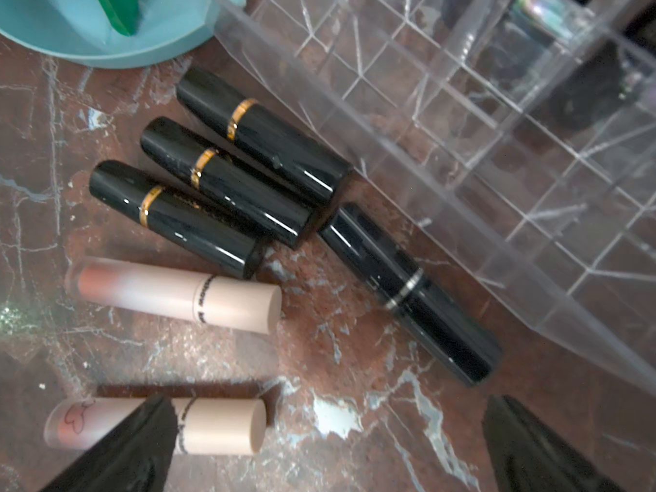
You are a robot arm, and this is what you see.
- Is the organizer seen at (x=628, y=228) closer to the right or left edge of the photo?
Options: right | left
- right
- Which half of the frame is the better place to drop a tool that must not touch the glossy black lipstick tube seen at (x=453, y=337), right or left?
Options: right | left
- left
- If this photo were cut into a left photo and a right photo, which one, right or left, would the glossy black lipstick tube mostly fit into?
Options: left | right
- right
